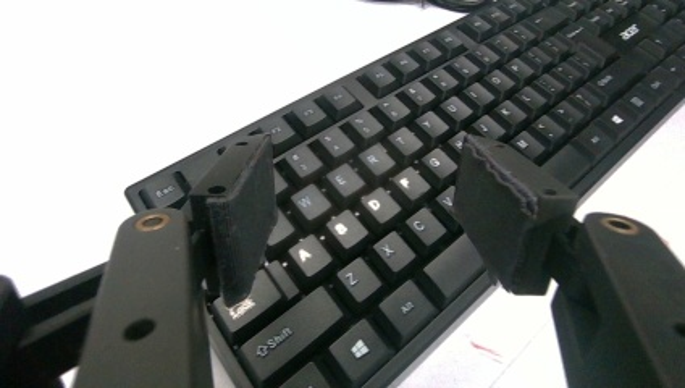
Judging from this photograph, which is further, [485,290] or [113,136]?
[113,136]

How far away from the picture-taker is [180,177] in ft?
0.51

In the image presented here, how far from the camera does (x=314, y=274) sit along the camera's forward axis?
13.5 centimetres

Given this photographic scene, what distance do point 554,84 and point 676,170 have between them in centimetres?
8.7

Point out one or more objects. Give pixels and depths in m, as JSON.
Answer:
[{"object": "keyboard", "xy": [420, 138], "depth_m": 0.177}]

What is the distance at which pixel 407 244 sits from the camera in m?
0.15

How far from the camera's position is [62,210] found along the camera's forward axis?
0.522ft

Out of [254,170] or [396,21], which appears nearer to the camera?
[254,170]

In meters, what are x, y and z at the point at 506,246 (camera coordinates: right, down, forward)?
(0.040, 0.013, 0.086)

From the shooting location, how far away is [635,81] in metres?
0.21

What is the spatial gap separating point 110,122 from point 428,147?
0.552 feet

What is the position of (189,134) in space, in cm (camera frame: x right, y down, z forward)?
(-8.1, -3.1, 18.6)

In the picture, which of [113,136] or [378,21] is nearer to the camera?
[113,136]

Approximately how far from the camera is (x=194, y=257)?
0.231 ft

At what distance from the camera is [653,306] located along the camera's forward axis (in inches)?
2.14

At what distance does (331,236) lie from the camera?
144mm

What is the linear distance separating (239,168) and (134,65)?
0.561ft

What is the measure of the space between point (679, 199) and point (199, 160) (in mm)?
253
